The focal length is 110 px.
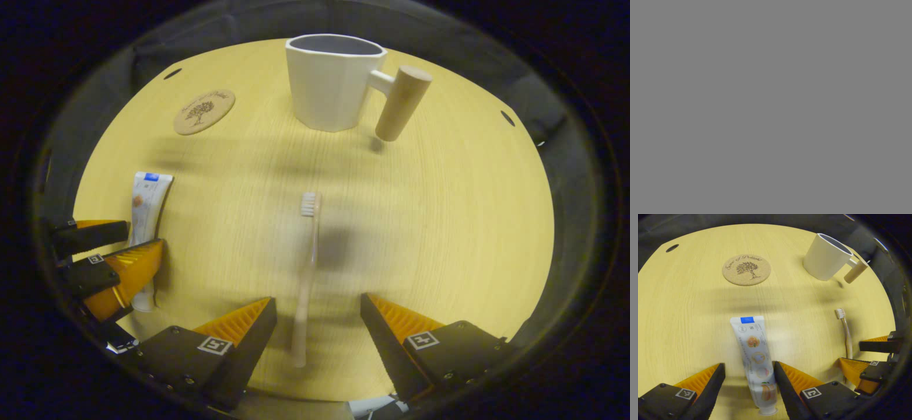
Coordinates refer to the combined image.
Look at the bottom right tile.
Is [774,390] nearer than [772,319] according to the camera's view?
Yes

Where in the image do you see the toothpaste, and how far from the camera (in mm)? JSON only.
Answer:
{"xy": [755, 358], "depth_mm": 132}

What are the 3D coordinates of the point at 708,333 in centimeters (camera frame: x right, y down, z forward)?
(-9.6, 2.8, 13.6)

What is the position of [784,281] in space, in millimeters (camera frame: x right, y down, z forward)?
(20, -75, 200)

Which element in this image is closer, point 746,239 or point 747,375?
point 747,375

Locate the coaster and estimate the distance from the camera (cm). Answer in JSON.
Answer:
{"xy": [746, 269], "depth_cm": 18.6}

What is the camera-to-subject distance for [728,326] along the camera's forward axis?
148 mm

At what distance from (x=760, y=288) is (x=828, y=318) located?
0.471 ft

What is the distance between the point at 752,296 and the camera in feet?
0.570

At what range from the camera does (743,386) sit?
124mm

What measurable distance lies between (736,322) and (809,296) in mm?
146

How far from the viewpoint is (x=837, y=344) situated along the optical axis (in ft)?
0.610

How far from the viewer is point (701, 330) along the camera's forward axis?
0.134m

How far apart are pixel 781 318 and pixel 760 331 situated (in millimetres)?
42

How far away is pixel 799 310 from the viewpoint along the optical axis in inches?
7.34

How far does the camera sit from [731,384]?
0.120 m

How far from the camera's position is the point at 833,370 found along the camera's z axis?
167 mm

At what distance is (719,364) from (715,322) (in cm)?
7.0

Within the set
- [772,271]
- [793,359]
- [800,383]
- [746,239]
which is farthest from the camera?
[746,239]
